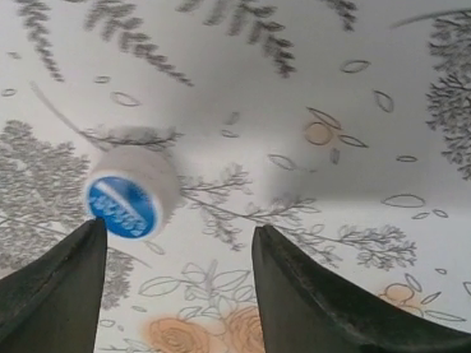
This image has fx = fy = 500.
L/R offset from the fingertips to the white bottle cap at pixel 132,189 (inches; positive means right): -0.6
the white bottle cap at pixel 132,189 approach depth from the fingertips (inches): 0.5
